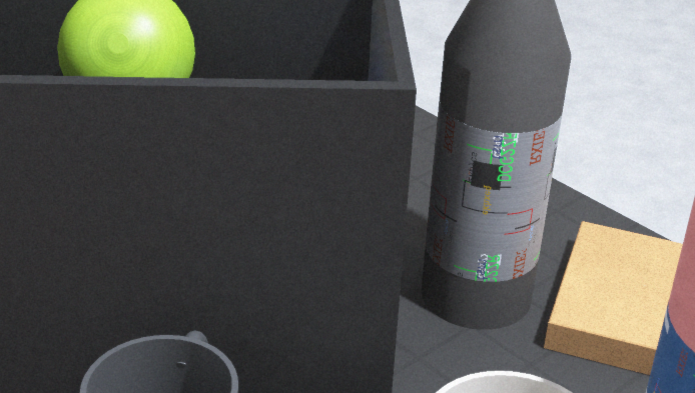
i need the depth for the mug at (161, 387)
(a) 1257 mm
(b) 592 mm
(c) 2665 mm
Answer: (b) 592 mm
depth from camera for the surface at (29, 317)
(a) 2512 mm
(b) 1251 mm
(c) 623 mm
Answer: (c) 623 mm
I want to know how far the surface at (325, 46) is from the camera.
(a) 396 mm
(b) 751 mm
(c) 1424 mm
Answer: (b) 751 mm
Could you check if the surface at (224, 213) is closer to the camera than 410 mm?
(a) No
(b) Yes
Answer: (a) No
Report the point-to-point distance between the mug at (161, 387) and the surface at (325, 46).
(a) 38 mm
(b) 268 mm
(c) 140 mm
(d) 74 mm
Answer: (b) 268 mm
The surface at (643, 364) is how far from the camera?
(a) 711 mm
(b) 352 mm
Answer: (a) 711 mm
